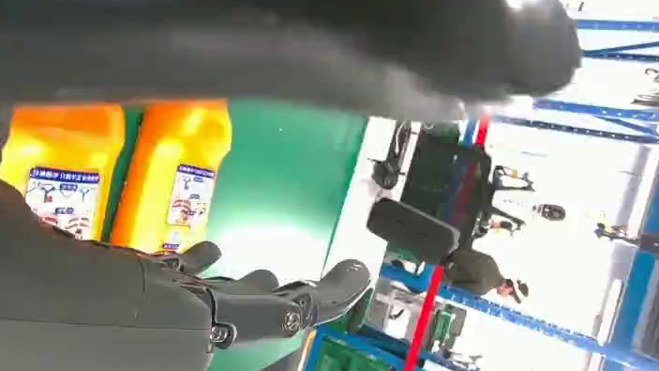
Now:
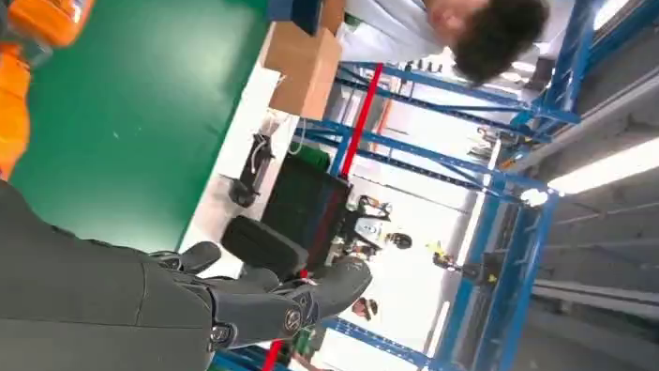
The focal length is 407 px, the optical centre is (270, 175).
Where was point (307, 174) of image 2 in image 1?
[441, 148]
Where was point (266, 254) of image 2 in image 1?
[414, 235]
